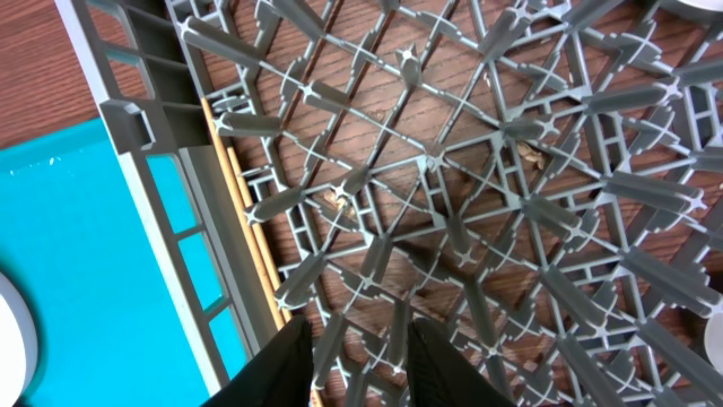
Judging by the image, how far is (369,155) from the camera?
27.0cm

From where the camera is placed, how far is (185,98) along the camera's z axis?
0.267m

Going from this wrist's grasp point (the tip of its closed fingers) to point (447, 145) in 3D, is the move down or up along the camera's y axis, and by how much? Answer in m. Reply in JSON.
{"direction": "up", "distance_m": 0.075}

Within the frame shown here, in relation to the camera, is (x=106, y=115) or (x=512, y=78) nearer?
(x=106, y=115)

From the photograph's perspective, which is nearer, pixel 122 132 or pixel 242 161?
pixel 122 132

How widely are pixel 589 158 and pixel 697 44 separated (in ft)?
0.300

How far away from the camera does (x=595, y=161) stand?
24.4cm

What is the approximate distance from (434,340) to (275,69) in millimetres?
228

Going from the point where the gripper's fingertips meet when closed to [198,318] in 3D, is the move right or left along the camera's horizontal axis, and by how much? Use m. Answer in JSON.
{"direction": "left", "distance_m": 0.094}

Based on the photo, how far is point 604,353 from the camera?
0.261 m

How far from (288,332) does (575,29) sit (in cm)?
25.0

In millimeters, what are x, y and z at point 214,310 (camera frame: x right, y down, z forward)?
(-91, 68, 230)

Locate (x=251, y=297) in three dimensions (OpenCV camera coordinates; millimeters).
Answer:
(-78, 70, 267)

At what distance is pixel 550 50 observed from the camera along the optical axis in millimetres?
240

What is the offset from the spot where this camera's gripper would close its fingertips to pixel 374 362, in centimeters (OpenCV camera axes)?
(1.3, 9.6, 20.4)

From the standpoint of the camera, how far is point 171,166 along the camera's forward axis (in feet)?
1.012

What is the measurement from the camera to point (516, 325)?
0.835 ft

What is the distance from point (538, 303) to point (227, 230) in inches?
9.13

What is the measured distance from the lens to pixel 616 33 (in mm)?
235

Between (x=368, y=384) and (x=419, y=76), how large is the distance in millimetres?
240

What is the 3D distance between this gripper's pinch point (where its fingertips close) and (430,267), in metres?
0.180

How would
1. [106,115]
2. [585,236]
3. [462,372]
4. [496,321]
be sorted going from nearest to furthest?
1. [462,372]
2. [106,115]
3. [585,236]
4. [496,321]

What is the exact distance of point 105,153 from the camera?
31.9cm

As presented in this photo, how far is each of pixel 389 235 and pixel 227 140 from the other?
0.463 ft

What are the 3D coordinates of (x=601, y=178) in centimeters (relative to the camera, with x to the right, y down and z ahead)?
(16.0, -1.6, 24.0)

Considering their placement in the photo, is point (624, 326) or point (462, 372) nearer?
point (462, 372)

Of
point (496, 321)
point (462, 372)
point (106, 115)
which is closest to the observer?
point (462, 372)
